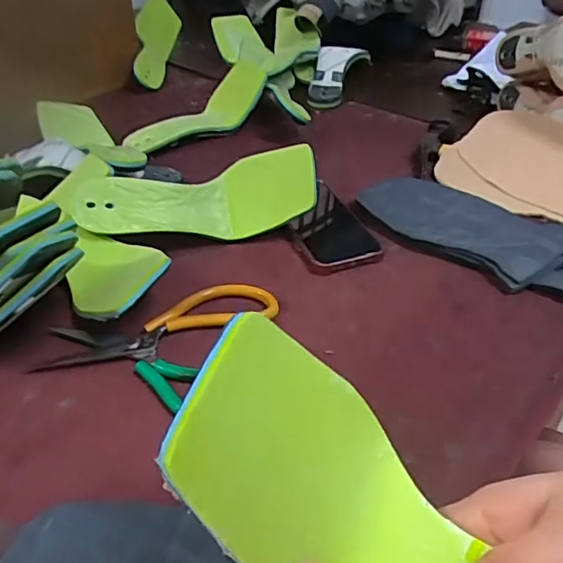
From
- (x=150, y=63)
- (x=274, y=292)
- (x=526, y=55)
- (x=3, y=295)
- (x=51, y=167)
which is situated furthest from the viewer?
(x=150, y=63)

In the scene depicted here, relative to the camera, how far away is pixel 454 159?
66.0 centimetres

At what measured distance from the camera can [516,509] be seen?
20.4 centimetres

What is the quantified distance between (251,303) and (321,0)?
2.114ft

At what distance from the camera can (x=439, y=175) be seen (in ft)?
2.12

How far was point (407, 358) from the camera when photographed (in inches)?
16.71

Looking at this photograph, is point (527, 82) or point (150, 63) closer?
point (527, 82)

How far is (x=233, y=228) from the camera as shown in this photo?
529 mm

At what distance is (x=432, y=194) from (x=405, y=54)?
20.52 inches

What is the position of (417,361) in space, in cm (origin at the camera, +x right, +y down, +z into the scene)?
(10.7, 6.3, 42.4)

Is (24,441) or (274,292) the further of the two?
(274,292)

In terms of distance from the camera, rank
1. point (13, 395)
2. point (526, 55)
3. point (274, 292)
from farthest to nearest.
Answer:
point (526, 55) → point (274, 292) → point (13, 395)

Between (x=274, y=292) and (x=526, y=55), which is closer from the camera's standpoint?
(x=274, y=292)

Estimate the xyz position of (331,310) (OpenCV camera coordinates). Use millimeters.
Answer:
(43, 25, 464)

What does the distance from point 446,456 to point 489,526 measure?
0.499 ft

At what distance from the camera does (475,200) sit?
58.8cm

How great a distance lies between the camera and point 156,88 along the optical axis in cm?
86.4

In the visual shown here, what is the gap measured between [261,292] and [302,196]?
4.37 inches

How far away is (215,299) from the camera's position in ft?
1.52

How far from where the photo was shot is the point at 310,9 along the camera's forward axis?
33.40 inches

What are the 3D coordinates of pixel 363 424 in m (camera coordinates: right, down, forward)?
(0.035, 0.061, 0.228)

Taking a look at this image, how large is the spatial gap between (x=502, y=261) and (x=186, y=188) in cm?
30.7

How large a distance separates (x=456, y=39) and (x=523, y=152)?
1.710 feet
